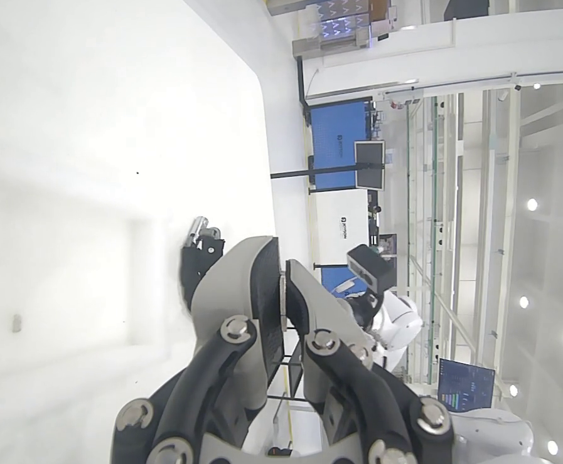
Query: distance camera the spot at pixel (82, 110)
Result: 27.2 cm.
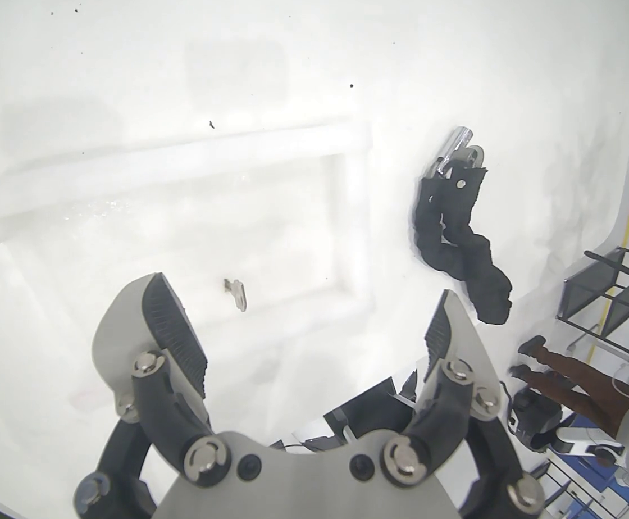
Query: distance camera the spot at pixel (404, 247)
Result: 30.4 cm.
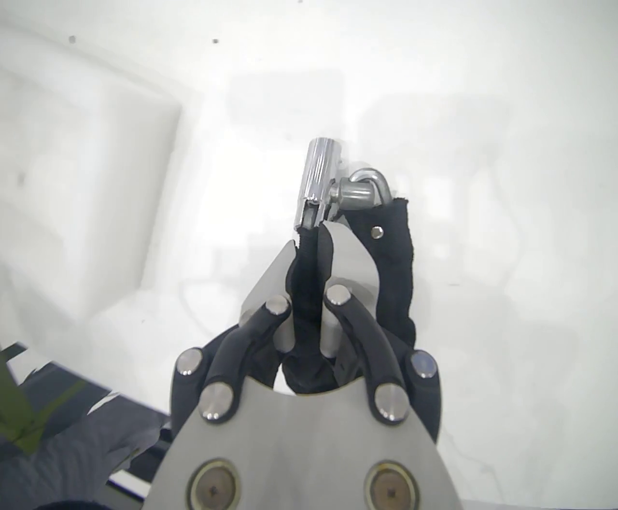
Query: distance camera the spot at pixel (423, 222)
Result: 13.5 cm.
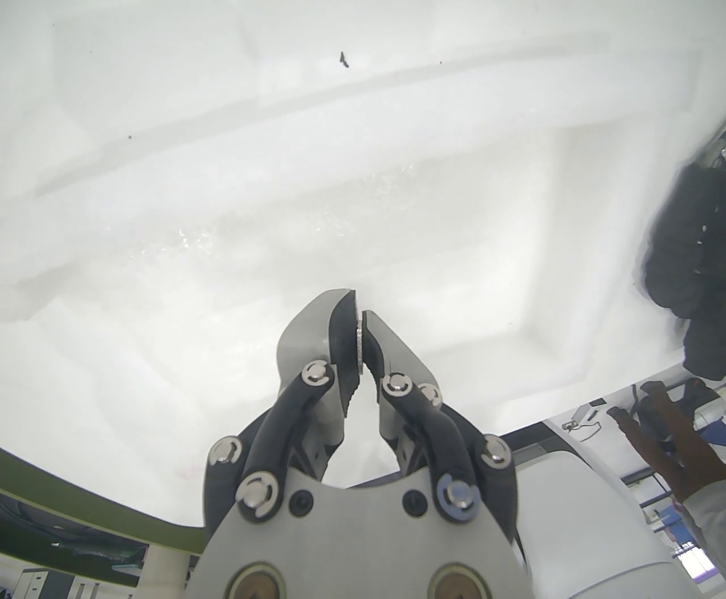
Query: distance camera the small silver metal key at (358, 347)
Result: 12.6 cm.
